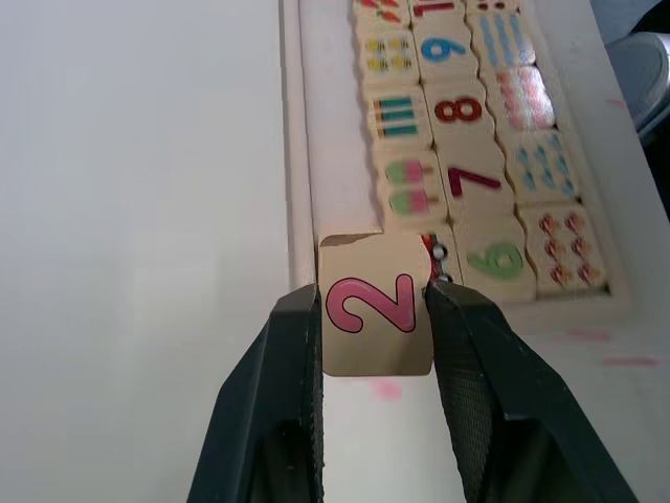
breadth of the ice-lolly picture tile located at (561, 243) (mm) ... 28
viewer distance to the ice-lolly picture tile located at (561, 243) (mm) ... 165
